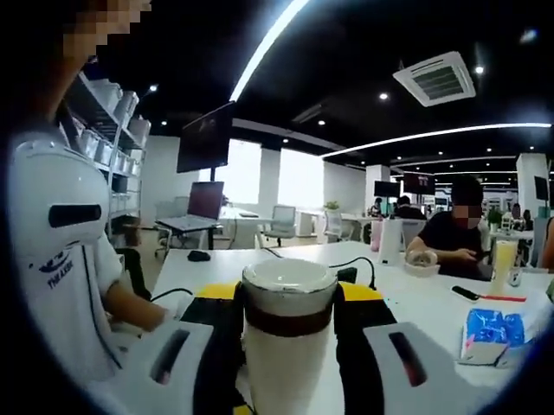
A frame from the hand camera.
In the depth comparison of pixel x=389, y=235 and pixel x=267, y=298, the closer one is pixel x=267, y=298.
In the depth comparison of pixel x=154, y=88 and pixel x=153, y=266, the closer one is pixel x=153, y=266.
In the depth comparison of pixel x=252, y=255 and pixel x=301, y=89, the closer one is pixel x=252, y=255.
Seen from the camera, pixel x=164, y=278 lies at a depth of 16.9 in.
